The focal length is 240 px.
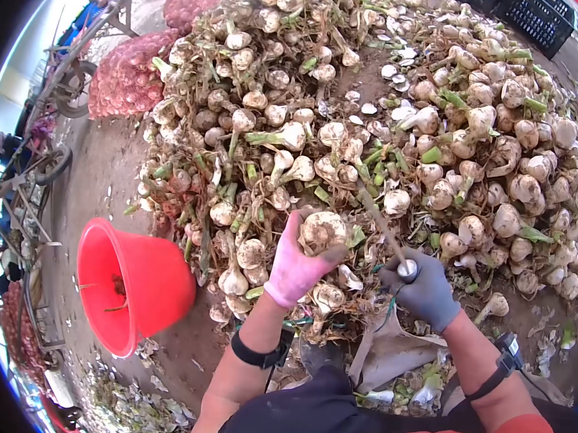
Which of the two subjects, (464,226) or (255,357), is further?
(464,226)

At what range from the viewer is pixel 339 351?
42.8cm

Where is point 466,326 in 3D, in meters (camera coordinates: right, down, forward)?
(0.218, 0.144, 0.213)

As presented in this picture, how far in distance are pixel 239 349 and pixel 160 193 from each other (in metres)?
0.470

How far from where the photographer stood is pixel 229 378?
26.6 cm

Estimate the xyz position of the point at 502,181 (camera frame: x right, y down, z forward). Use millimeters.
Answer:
(422, -72, 323)

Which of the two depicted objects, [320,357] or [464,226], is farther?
[320,357]

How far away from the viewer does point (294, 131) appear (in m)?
0.480

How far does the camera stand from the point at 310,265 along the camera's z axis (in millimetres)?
272

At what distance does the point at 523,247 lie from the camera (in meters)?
0.283

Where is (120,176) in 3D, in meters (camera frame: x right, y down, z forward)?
(-0.703, -0.156, 0.777)

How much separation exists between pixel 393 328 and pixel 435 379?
0.185 m

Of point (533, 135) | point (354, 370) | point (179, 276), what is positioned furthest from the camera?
point (179, 276)

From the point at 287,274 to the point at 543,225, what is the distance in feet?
1.750

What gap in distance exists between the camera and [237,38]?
0.394m

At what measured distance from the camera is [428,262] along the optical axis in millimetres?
261

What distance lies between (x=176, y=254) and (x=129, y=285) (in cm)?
22.0

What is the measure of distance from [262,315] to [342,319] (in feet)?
0.757

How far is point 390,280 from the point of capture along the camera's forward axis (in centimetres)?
29.2

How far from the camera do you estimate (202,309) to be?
597 millimetres

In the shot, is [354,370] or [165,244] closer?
[354,370]

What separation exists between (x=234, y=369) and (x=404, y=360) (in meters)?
0.354

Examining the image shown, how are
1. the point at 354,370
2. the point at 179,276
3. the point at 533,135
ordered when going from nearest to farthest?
the point at 533,135 → the point at 354,370 → the point at 179,276
